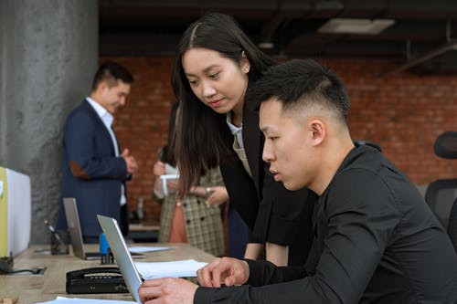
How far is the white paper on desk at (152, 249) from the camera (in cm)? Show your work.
Edge pixels: (127, 248), (171, 248)
Physical size across the line of sight ≈ 19.5 cm
Size in pixels = 171 − 127 = 44 px
Focal length ≈ 770 px
Distance from the camera = focal length × physical size / size in pixels = 770 × 19.5 / 44 = 341.2 cm
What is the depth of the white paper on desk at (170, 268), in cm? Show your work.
Edge pixels: (136, 266), (206, 263)
Physical size across the line of sight ≈ 22.3 cm
Size in pixels = √((206 − 136)² + (266 − 263)²) = 70 px
Distance from the camera = focal length × physical size / size in pixels = 770 × 22.3 / 70 = 245.3 cm
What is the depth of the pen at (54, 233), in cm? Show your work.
Edge pixels: (44, 219), (63, 245)
Physical size across the line of sight ≈ 14.2 cm
Size in pixels = √((63 − 44)² + (245 − 219)²) = 32 px
Distance from the camera = focal length × physical size / size in pixels = 770 × 14.2 / 32 = 341.7 cm
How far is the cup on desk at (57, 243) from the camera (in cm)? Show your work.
Edge pixels: (59, 230), (59, 254)
Physical size across the line of sight ≈ 10.5 cm
Size in pixels = 254 − 230 = 24 px
Distance from the camera = focal length × physical size / size in pixels = 770 × 10.5 / 24 = 336.9 cm
